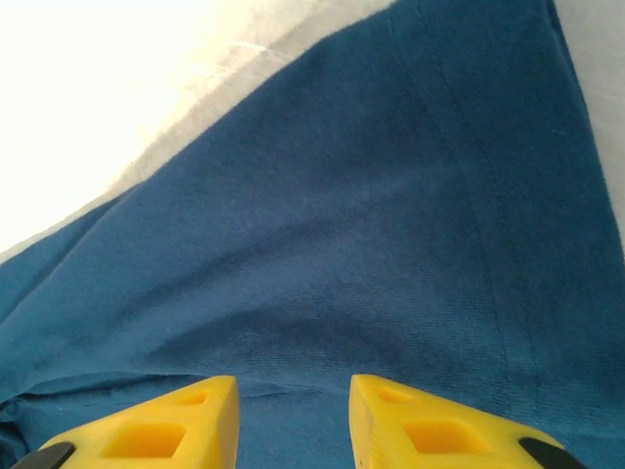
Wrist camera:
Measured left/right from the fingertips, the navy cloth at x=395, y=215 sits 3 cm right.
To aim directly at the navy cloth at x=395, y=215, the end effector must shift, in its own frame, up.
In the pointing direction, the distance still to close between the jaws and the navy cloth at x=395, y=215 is 4 cm.
